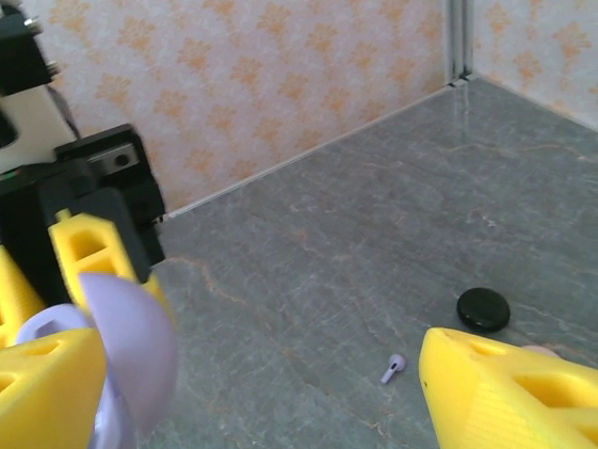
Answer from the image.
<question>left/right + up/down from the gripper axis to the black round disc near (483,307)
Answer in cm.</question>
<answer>right 22.7 centimetres / down 22.0 centimetres</answer>
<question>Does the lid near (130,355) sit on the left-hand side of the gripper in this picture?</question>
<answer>yes</answer>
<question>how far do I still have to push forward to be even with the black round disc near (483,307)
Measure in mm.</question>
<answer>260 millimetres</answer>
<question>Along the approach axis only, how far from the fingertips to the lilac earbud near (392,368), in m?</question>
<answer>0.230 metres</answer>
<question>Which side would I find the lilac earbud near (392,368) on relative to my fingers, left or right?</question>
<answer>right</answer>
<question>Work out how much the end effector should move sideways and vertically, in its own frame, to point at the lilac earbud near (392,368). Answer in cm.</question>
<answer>right 13.3 centimetres / down 27.3 centimetres</answer>
